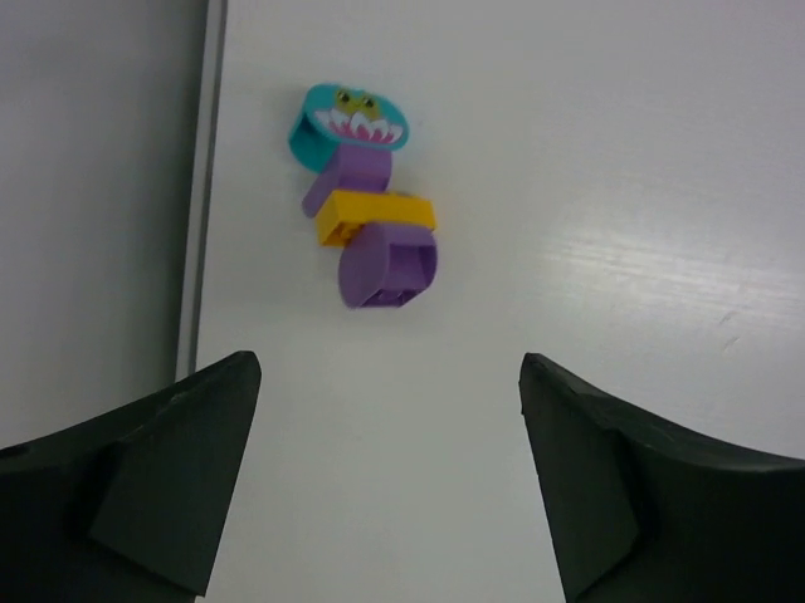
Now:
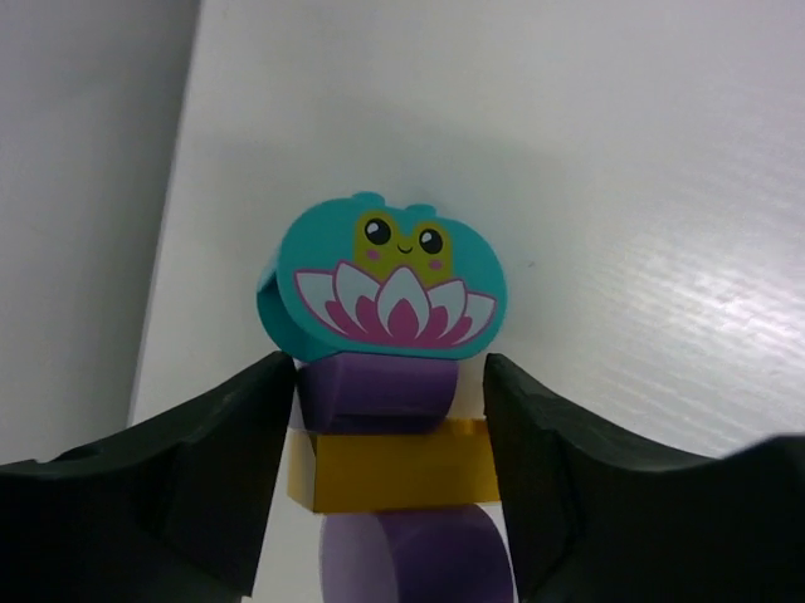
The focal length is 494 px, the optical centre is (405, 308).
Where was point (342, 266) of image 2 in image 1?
[332, 109]
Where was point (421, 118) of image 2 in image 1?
[351, 62]
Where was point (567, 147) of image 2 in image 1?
[424, 62]
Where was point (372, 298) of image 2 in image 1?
[347, 122]
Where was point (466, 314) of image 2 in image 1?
[390, 132]
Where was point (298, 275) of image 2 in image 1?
[315, 112]
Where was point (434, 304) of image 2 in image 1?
[375, 127]
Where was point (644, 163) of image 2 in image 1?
[460, 63]
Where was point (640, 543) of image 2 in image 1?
on the gripper
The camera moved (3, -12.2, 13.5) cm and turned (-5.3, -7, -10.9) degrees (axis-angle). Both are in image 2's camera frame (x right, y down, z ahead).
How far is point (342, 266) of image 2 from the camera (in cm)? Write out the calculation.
Match in image 1: (332, 109)
Lens distortion: small
Without the rotation = (332, 109) rotated by (5.3, 7, 10.9) degrees = (435, 50)
Shift in y = 50 - 266 = -216 px
Pixels from centre = 50 - 308 = -258 px
Depth = (focal length * move down - pixels from centre * move ahead) / shift = (494 * (-12.2) - (-258) * 13.5) / (-216) = (-6026.8 - (-3483)) / (-216) = -2543.8 / (-216) = 11.8 cm
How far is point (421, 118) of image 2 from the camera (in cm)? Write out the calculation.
Match in image 1: (351, 62)
Lens distortion: small
Without the rotation = (351, 62) rotated by (5.3, 7, 10.9) degrees = (464, 2)
Shift in y = 2 - 118 = -116 px
Pixels from centre = 2 - 308 = -306 px
Depth = (focal length * move down - pixels from centre * move ahead) / shift = (494 * (-12.2) - (-306) * 13.5) / (-116) = (-6026.8 - (-4131)) / (-116) = -1895.8 / (-116) = 16.3 cm
